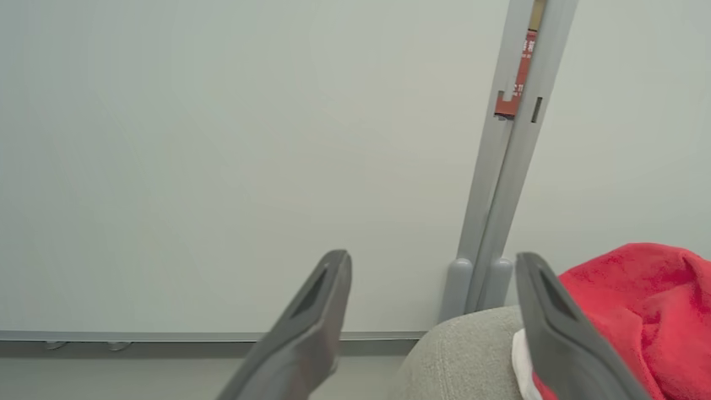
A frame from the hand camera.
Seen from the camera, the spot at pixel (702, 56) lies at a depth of 18.8 inches.
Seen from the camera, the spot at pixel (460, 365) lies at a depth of 12.3 inches.
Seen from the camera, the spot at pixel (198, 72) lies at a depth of 19.5 inches.
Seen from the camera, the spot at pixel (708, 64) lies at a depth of 19.0 inches.
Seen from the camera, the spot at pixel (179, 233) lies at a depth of 22.8 inches.
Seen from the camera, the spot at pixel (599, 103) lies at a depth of 20.1 inches.
